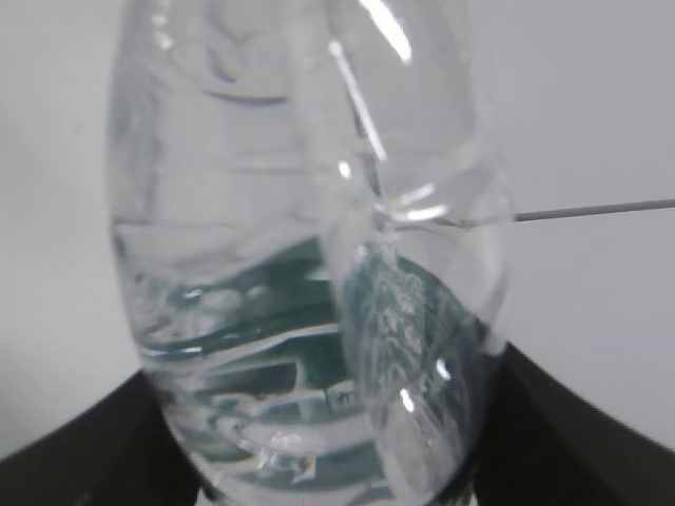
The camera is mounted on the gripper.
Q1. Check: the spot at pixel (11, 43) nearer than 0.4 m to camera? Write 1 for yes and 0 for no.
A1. 1

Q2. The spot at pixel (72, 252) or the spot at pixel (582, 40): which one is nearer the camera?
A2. The spot at pixel (582, 40).

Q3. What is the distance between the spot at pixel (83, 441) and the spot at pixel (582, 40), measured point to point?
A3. Roughly 0.260 m.

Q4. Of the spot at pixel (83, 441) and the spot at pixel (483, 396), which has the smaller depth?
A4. The spot at pixel (83, 441).

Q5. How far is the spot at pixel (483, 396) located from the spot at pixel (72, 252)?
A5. Roughly 0.285 m.

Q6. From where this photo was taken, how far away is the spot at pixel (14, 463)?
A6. Roughly 0.066 m.

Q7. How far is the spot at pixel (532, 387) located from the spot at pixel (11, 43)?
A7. Roughly 0.314 m.

